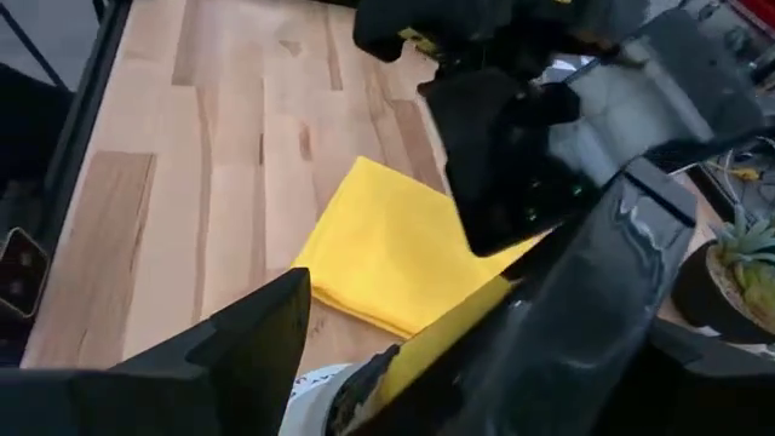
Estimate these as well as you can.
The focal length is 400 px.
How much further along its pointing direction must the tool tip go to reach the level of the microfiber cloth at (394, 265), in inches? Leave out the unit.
7.6
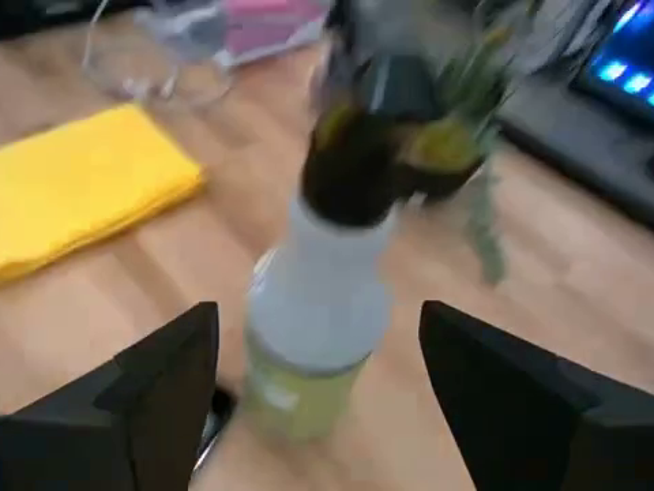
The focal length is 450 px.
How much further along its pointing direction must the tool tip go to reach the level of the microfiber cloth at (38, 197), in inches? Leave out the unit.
10.7
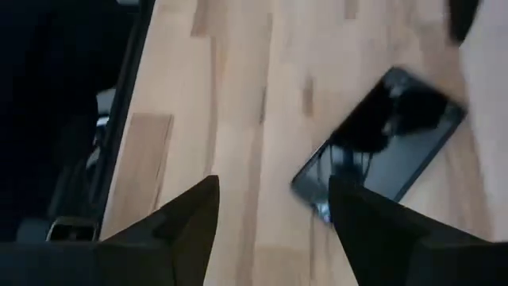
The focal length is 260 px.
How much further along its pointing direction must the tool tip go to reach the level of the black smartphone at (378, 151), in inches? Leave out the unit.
4.3
